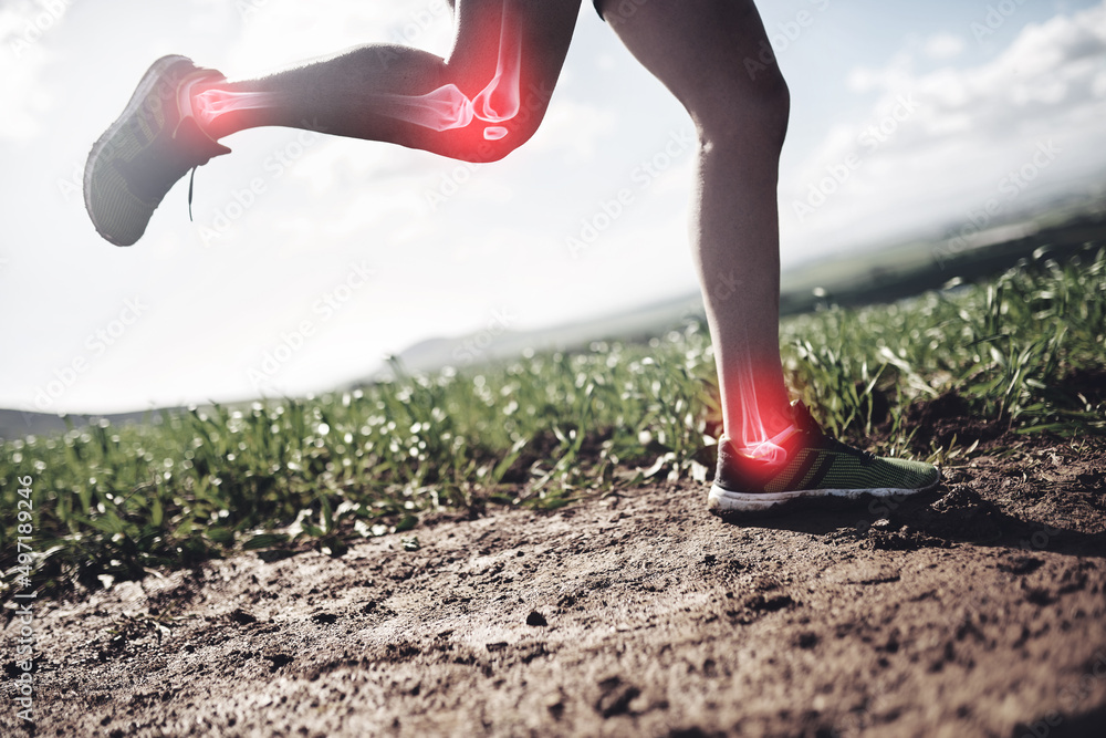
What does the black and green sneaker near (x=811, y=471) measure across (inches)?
Approximately 4.5 inches.
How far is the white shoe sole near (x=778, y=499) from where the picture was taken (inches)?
Approximately 34.9 inches.
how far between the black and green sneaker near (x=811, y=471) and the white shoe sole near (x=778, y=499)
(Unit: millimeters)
Approximately 53 millimeters.
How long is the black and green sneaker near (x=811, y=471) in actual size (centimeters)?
Approximately 27.3 centimeters.
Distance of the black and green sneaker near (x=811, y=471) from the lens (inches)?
Approximately 34.8 inches.
